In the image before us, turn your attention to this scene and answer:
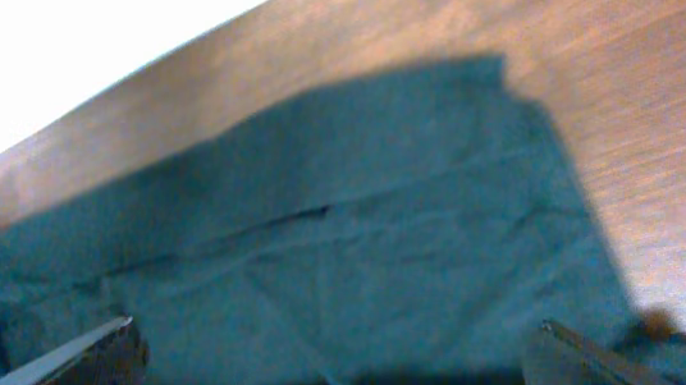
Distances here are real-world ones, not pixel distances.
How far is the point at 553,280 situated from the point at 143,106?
350 millimetres

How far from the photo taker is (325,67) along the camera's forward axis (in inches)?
12.25

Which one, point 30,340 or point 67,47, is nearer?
point 67,47

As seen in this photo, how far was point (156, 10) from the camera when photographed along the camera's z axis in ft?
1.035

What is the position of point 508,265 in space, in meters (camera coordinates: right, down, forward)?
(0.100, 0.044, 0.252)

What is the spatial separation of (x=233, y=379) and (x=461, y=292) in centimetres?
17.3

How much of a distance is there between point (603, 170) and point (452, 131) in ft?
0.293

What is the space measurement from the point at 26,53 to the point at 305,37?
0.720 ft

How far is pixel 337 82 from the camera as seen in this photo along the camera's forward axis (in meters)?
0.303

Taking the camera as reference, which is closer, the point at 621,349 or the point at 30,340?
the point at 621,349

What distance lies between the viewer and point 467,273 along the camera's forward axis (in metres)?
0.259

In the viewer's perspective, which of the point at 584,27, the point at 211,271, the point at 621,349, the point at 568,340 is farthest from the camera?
the point at 211,271

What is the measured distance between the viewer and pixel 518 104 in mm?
261

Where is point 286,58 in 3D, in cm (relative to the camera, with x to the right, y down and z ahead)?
(-4.5, -10.6, 32.4)

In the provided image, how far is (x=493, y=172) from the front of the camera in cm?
25.8

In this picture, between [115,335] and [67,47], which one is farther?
[67,47]

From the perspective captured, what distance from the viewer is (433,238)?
26.8 centimetres

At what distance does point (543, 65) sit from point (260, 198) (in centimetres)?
21.0

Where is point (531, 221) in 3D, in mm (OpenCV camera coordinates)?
(112, 18, 250)

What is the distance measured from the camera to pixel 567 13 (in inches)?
10.22

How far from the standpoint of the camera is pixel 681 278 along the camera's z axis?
0.225 meters

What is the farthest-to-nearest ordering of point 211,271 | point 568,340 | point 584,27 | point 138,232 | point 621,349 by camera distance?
point 138,232 > point 211,271 > point 584,27 > point 621,349 > point 568,340

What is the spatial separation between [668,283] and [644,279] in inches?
0.43
